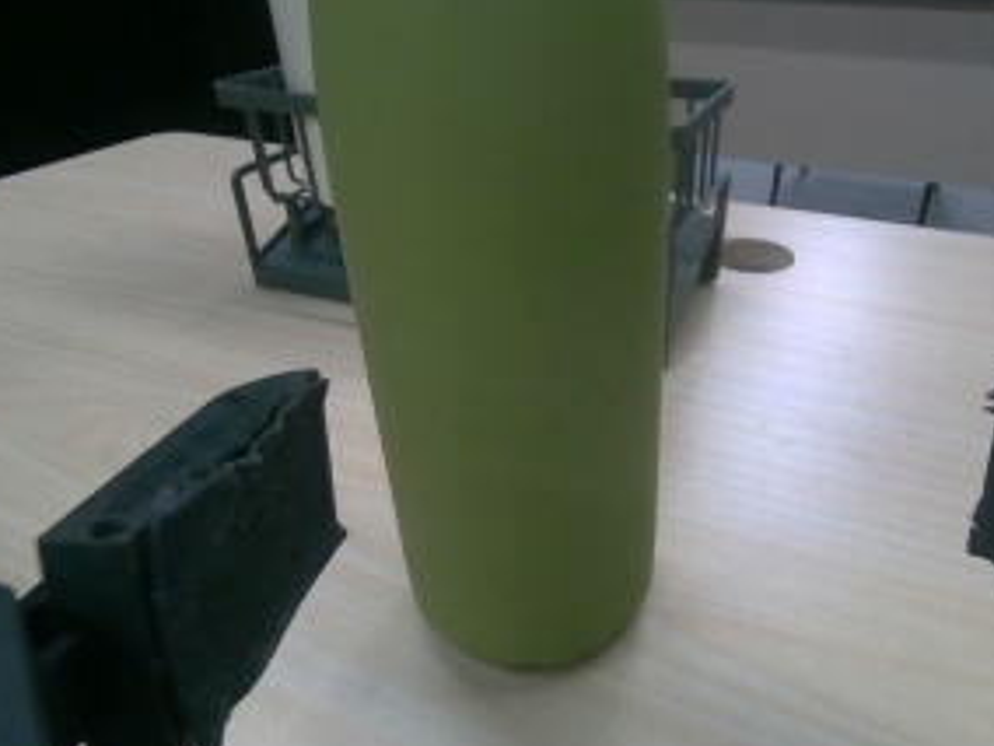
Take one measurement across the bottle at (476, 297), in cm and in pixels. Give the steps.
Physical size ≈ 6.7 cm
Endpoints: (355, 301), (667, 292)
Size in the image = √((667 − 355)² + (301 − 292)²) = 312 px
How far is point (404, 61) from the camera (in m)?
0.12
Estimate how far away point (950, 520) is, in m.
0.25
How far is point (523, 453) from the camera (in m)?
0.17
